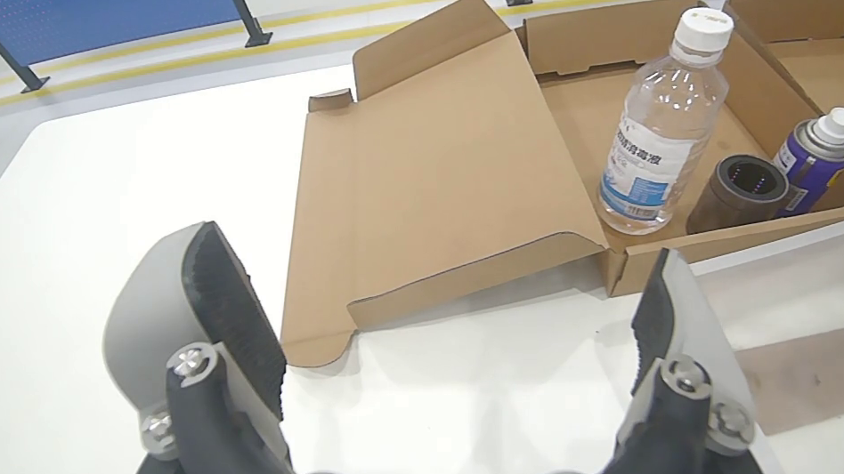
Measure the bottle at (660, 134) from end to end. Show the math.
True span ≈ 18.2 cm
Edge pixels: (621, 232), (711, 9)
Span in the image = √((711 − 621)² + (232 − 9)²) = 240 px
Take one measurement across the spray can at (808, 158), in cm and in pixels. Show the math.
True span ≈ 4.4 cm
Edge pixels: (786, 140), (834, 181)
Span in the image = √((834 − 786)² + (181 − 140)²) = 63 px
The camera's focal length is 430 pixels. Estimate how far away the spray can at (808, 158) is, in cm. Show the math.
Distance = focal length × true span ÷ span in the image = 430 × 4.4 ÷ 63 = 30.0 cm
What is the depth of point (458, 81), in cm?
46.7
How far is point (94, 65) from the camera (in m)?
2.456
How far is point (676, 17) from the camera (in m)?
0.479
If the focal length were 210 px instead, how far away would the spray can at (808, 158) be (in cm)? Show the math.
Distance = focal length × true span ÷ span in the image = 210 × 4.4 ÷ 63 = 14.7 cm
